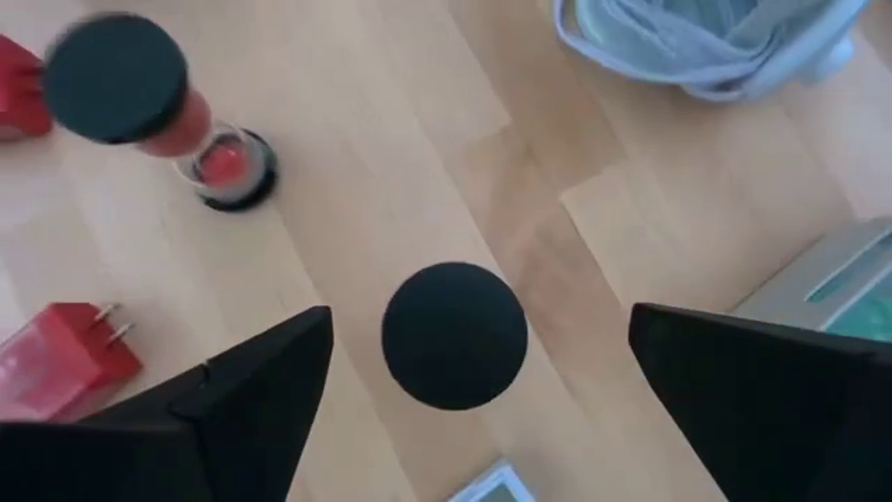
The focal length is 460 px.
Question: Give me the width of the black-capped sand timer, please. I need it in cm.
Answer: ~4.6 cm

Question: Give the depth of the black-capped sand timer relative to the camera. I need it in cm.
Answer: ~14.2 cm

